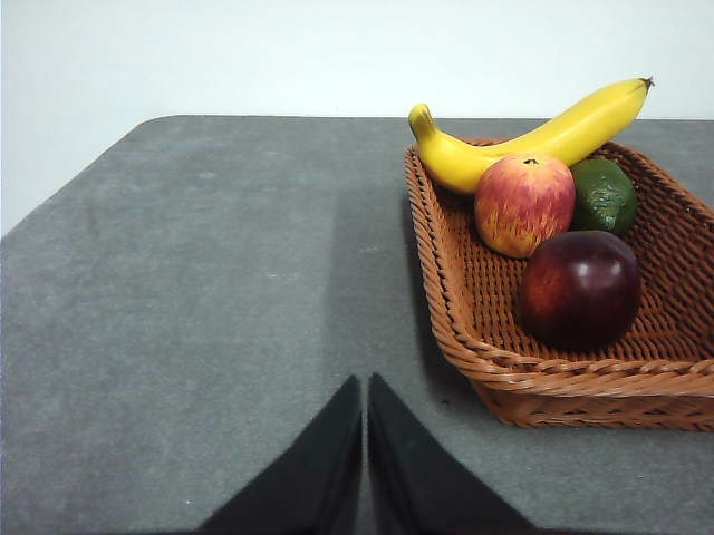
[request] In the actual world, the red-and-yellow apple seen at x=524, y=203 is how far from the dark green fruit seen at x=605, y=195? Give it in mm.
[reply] 69mm.
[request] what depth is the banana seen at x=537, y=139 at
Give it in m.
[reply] 0.403m.
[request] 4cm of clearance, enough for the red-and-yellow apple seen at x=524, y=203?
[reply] No.
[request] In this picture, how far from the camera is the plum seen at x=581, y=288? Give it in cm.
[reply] 26.8cm.
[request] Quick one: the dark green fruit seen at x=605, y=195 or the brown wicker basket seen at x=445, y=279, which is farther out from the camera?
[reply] The dark green fruit.
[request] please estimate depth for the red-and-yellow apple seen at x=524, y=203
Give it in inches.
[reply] 13.4in.
